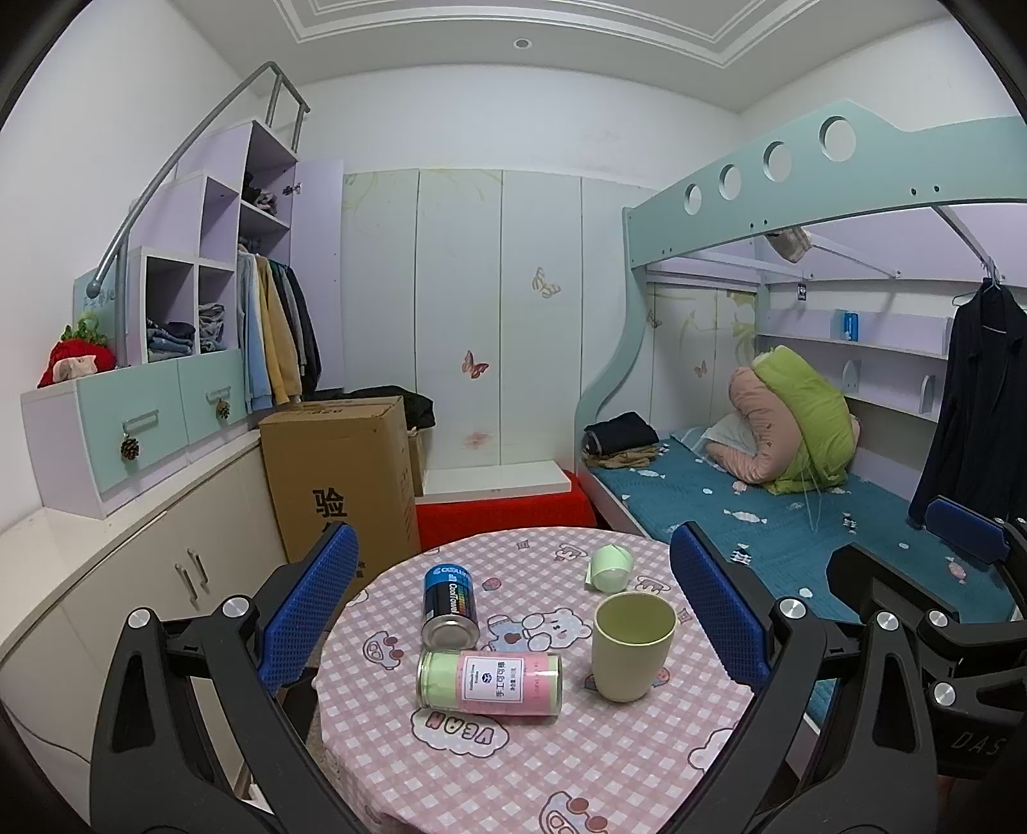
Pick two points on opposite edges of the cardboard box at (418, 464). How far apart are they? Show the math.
True size: about 28.2 cm
Edge pixels: (414, 428), (422, 496)
Apparent size = sqrt((422 - 414)^2 + (496 - 428)^2) = 68 px
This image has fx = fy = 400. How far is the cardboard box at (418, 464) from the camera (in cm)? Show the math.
Depth = focal length * true size / apparent size = 400 * 28.2 / 68 = 165.9 cm
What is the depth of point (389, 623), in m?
0.443
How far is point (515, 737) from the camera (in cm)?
27.8
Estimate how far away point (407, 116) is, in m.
1.526
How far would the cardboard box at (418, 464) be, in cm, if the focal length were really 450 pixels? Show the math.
Depth = focal length * true size / apparent size = 450 * 28.2 / 68 = 186.6 cm
